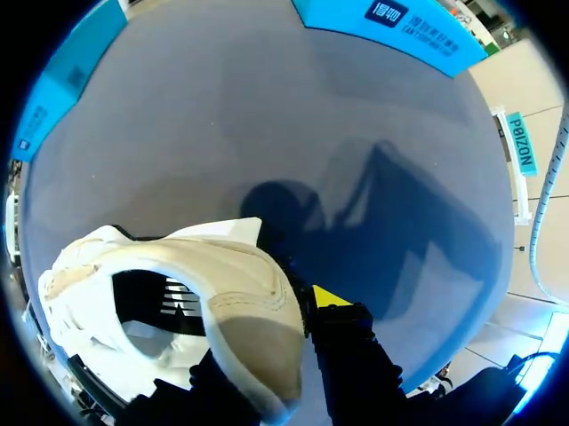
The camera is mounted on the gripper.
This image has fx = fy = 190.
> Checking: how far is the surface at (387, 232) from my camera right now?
About 17.1 cm.
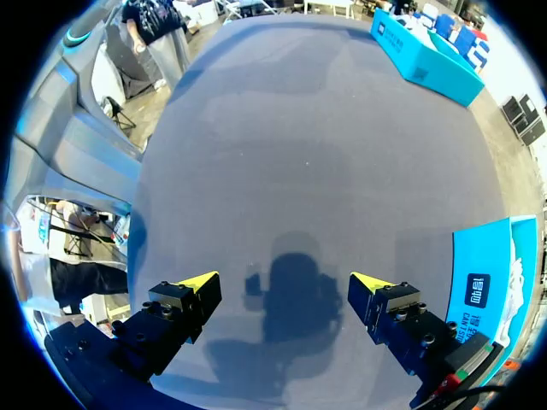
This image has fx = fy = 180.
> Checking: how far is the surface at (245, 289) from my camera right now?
About 23.6 cm.
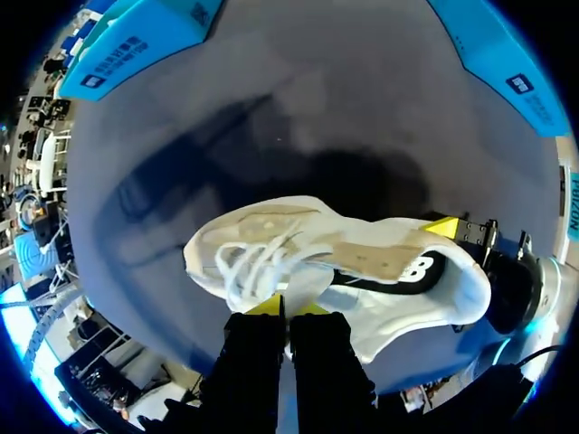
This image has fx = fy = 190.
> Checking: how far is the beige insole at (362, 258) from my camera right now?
About 10.3 cm.
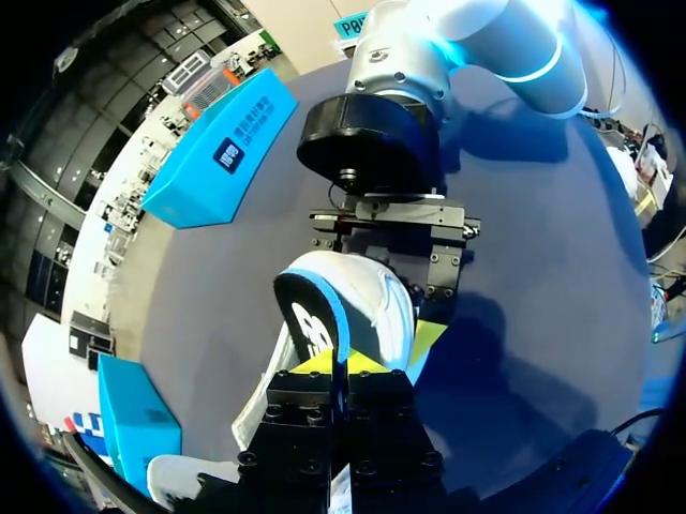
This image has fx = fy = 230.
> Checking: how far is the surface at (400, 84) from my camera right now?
About 12.5 cm.
